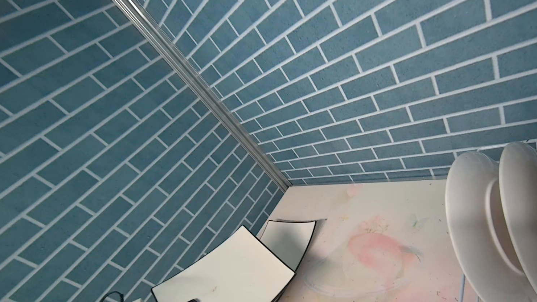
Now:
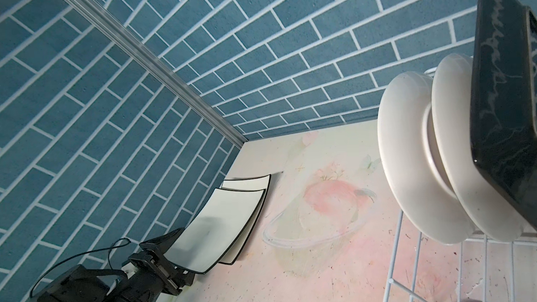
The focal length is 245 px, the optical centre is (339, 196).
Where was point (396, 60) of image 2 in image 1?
[445, 133]
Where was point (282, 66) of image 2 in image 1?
[338, 128]
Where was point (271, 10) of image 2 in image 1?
[338, 86]
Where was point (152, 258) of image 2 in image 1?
moved
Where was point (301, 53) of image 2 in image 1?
[358, 120]
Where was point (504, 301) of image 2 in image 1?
out of view
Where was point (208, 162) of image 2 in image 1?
[255, 202]
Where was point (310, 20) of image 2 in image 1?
[371, 96]
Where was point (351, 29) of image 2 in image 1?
[407, 106]
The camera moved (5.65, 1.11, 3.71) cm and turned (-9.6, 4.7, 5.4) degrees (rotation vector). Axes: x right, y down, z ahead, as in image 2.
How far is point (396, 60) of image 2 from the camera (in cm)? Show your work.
In image 1: (445, 133)
Lens distortion: small, but non-square pixels can throw off triangulation
Depth ≈ 44.7 cm
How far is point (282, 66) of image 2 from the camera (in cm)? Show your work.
In image 1: (338, 128)
Lens distortion: small, but non-square pixels can throw off triangulation
Depth ≈ 54.4 cm
